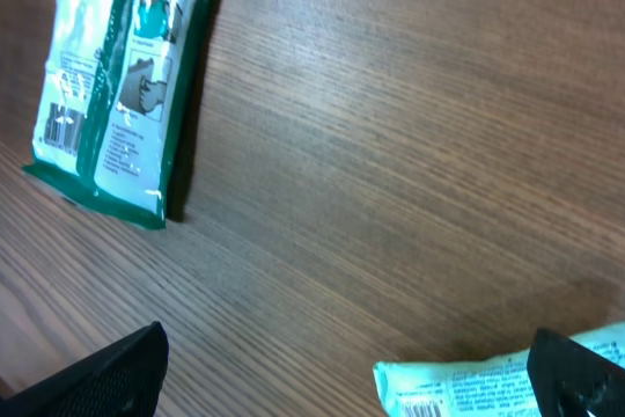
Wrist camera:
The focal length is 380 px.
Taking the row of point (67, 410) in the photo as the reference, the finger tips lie above it.
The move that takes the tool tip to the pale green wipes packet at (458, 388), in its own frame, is 1.9 inches right, 2.7 inches down and 1.7 inches forward.
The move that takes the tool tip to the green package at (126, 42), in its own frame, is 5.9 inches left, 2.7 inches up and 7.9 inches forward.
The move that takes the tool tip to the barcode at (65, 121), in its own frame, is 8.1 inches left, 0.6 inches up and 7.8 inches forward.
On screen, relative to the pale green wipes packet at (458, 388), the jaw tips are higher.
